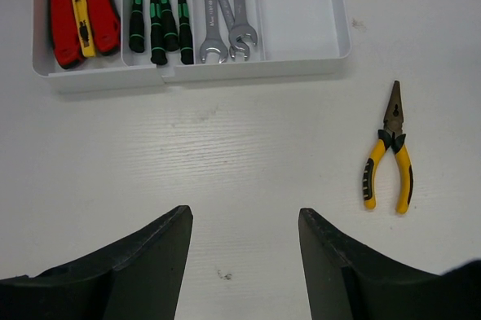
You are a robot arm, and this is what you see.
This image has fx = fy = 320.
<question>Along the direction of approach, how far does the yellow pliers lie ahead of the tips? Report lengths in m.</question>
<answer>0.194 m</answer>
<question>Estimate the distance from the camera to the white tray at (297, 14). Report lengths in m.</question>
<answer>0.406 m</answer>
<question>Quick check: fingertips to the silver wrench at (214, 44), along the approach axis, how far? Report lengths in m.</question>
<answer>0.290 m</answer>
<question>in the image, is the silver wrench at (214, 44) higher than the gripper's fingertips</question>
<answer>yes</answer>
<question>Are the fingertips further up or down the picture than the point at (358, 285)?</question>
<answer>up</answer>
